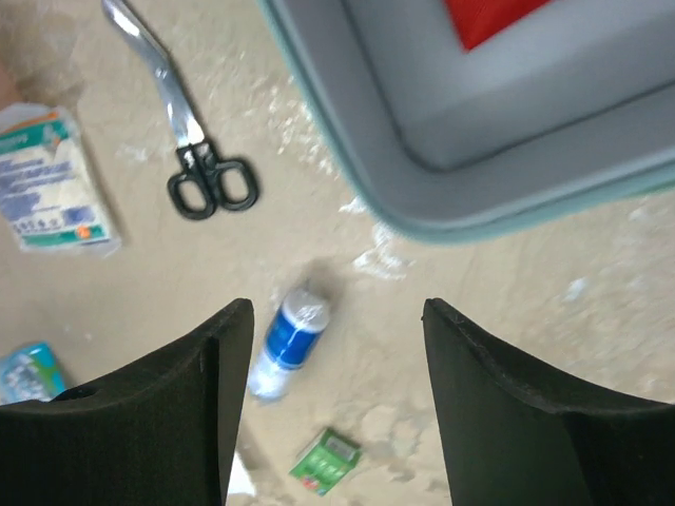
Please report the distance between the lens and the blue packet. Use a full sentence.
The camera is separated from the blue packet by 16.5 inches.
